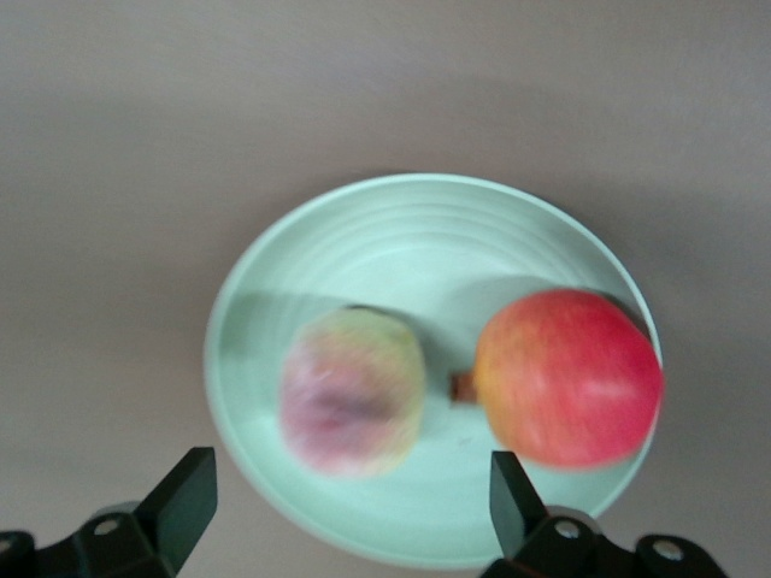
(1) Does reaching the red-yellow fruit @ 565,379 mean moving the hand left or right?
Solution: right
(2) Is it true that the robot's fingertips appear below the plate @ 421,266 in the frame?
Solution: yes
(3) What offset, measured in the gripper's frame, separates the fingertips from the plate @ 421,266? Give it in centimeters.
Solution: right 2.8, then up 6.3, then forward 7.9
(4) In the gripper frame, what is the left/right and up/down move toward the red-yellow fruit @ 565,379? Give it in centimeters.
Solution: right 8.2, then up 2.1
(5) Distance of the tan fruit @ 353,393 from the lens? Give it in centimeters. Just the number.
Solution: 20.3
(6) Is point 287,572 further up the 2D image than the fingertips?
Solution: no
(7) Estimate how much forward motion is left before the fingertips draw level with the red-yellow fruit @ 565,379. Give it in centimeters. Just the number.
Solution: 2.4
